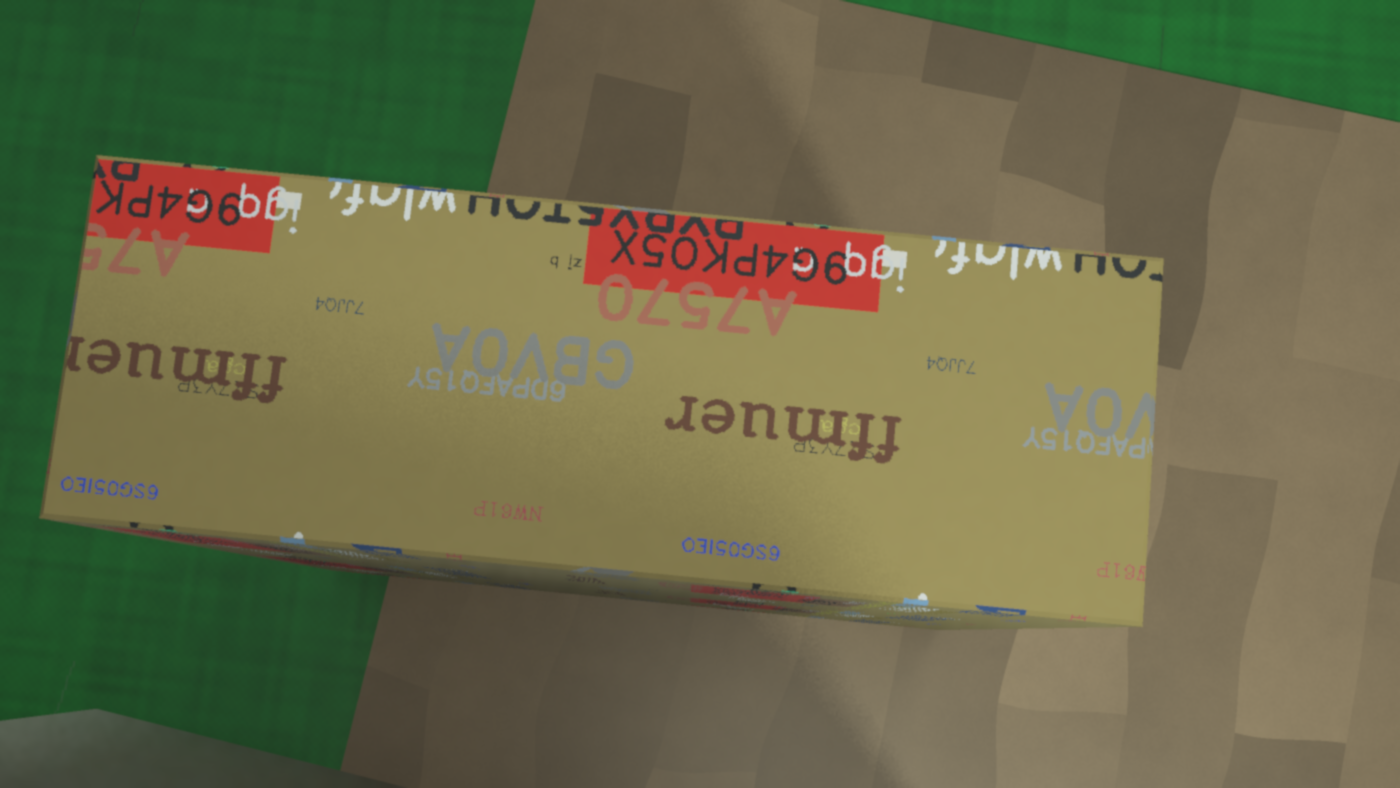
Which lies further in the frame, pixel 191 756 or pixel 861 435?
pixel 191 756

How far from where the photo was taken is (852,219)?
47.7 cm

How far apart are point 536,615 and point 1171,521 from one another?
0.598 feet

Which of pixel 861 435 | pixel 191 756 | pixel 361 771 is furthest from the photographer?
pixel 361 771

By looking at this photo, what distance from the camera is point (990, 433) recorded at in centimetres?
25.5

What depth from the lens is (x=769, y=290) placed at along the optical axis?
258 millimetres

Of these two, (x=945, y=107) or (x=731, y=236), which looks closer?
(x=731, y=236)

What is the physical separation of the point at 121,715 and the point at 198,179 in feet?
0.801

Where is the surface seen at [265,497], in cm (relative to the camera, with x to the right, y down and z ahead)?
(-6.7, 1.6, 25.3)

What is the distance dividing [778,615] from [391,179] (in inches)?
6.69

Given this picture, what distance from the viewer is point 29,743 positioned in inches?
14.57

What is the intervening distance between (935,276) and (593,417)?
0.192ft

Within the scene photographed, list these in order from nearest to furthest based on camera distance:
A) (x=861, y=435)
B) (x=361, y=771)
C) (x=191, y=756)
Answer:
(x=861, y=435)
(x=191, y=756)
(x=361, y=771)

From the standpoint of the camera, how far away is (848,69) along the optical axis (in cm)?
48.4

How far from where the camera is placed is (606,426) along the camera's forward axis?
0.837 feet

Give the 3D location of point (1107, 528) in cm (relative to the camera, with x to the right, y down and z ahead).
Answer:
(6.3, 2.1, 25.3)

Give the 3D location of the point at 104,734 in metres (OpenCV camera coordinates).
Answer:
(-0.150, 0.086, 0.412)

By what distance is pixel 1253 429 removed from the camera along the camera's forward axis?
46.9cm

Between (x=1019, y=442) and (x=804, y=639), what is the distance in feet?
0.704

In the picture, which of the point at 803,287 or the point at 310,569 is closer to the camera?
the point at 803,287

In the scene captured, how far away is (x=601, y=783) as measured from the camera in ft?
1.488

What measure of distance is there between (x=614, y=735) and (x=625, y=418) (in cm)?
22.0

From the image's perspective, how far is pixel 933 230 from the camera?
477 millimetres
